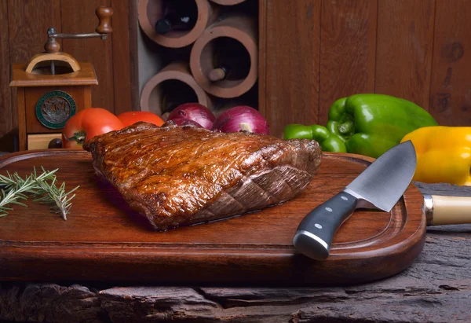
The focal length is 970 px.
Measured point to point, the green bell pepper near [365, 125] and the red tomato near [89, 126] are 405 millimetres apart.
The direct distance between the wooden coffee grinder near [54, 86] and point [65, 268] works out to 457 millimetres.
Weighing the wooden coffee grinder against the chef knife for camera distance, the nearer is the chef knife.
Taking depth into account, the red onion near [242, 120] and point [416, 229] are 458 millimetres apart.
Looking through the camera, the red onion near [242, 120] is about 1361 millimetres away.
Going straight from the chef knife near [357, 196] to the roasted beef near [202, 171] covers 161 millimetres.
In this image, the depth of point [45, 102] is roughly 1317 millimetres.
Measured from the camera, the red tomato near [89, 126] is 1284 millimetres away.
